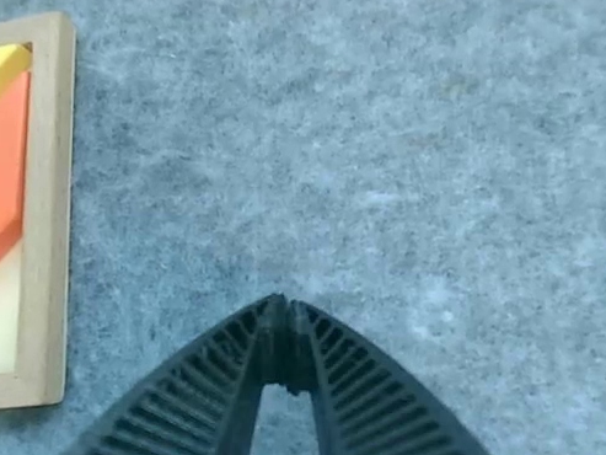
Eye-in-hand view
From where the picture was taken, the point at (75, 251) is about 6.6 inches away.
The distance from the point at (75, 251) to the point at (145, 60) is 2.5 inches.
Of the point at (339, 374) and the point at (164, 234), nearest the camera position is the point at (339, 374).
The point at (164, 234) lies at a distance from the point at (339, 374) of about 3.1 inches.
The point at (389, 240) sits 5.9 inches from the camera.
